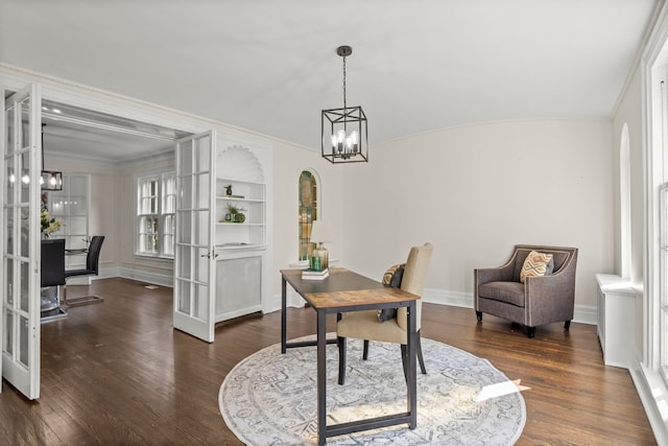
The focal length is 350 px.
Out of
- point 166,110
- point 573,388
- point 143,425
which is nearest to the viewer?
point 143,425

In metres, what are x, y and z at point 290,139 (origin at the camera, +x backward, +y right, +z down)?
(-5.11, -0.63, -1.21)

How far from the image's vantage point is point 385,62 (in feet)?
9.66

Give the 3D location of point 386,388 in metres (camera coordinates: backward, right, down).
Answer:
(-2.56, 0.38, 1.20)

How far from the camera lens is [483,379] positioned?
269cm

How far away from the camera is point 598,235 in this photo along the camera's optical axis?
4168mm

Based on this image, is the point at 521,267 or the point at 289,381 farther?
the point at 521,267

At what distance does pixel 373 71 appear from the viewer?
3.12m

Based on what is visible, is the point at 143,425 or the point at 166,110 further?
the point at 166,110

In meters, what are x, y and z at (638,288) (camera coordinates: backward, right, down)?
(-2.79, 2.41, 0.52)

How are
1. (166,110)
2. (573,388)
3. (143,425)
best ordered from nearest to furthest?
(143,425) < (573,388) < (166,110)

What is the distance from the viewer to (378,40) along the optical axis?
259cm

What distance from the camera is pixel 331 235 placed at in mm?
3061

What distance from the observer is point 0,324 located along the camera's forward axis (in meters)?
2.56

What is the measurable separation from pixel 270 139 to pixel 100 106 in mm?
2133

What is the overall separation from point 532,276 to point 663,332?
5.06 ft

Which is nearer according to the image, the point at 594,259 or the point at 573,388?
the point at 573,388

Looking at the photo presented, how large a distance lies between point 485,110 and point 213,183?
328 cm

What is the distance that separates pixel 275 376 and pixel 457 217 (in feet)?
11.4

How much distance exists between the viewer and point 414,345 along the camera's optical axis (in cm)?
211

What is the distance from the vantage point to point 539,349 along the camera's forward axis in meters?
3.34

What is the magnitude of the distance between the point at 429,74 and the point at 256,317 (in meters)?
3.46

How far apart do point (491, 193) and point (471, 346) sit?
227cm
